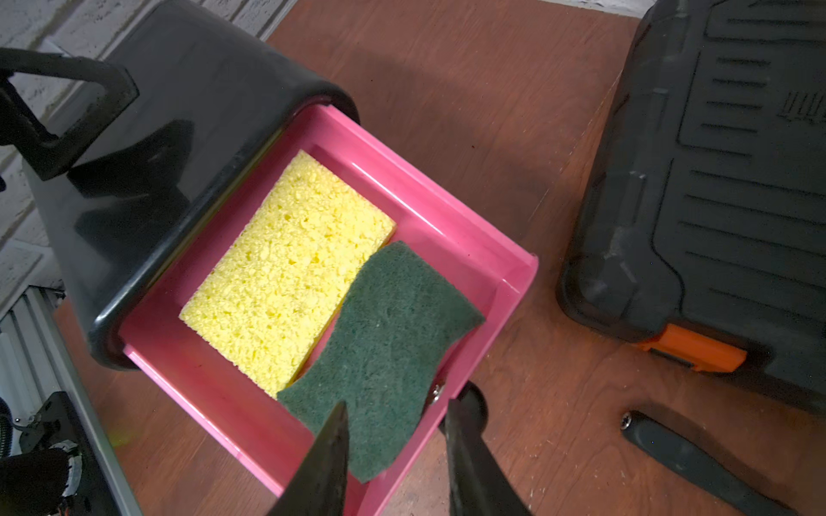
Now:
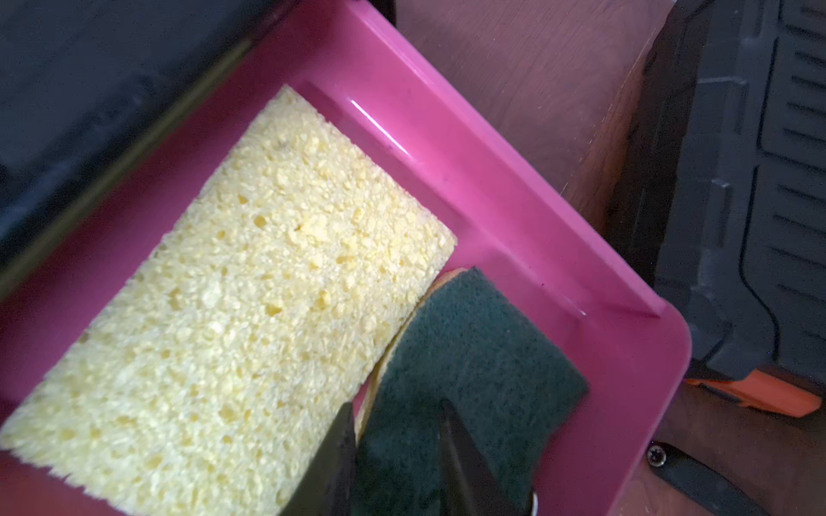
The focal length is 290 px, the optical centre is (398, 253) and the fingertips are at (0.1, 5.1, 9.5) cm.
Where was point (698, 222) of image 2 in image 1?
[616, 206]
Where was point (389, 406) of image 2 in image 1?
[344, 316]
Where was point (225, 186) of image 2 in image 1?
[272, 201]
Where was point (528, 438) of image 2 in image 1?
[432, 344]
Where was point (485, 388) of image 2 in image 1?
[405, 311]
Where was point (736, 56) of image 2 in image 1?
[659, 71]
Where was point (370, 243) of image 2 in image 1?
[342, 226]
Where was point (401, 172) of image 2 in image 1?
[365, 188]
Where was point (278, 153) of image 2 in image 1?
[296, 183]
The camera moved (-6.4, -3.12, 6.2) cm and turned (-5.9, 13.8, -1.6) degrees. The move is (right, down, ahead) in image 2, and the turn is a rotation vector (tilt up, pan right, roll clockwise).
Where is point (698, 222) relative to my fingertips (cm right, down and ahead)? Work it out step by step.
In image 1: (616, 206)
Lens distortion: small
With the camera's turn undone = (616, 206) rotated by (5.9, -13.8, 1.6) degrees = (526, 188)
Disparity in x = 526 − 698 = -172 px
Pixels from centre = 526 − 398 = 128 px
Depth = (focal length × move right − pixels from centre × move ahead) / disparity = (290 × (-6.4) − 128 × 6.2) / (-172) = (-1856 − 793.6) / (-172) = -2649.6 / (-172) = 15.4 cm
Right of the camera ≈ 16.0 cm
Down from the camera ≈ -1.5 cm
Offset = (right, down, depth) − fingertips = (16.0, -1.5, 15.4) − (0.1, 5.1, 9.5) = (15.9, -6.6, 5.9) cm
Between the fingers? no
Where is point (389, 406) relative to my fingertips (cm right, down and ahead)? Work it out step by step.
In image 1: (344, 316)
Lens distortion: small
With the camera's turn undone = (344, 316) rotated by (5.9, -13.8, 1.6) degrees = (267, 286)
Disparity in x = 267 − 389 = -122 px
Pixels from centre = 267 − 398 = -131 px
Depth = (focal length × move right − pixels from centre × move ahead) / disparity = (290 × (-6.4) − (-131) × 6.2) / (-122) = (-1856 − (-812.2)) / (-122) = -1043.8 / (-122) = 8.6 cm
Right of the camera ≈ -0.3 cm
Down from the camera ≈ 4.3 cm
Offset = (right, down, depth) − fingertips = (-0.3, 4.3, 8.6) − (0.1, 5.1, 9.5) = (-0.4, -0.8, -0.9) cm
Between the fingers? maybe
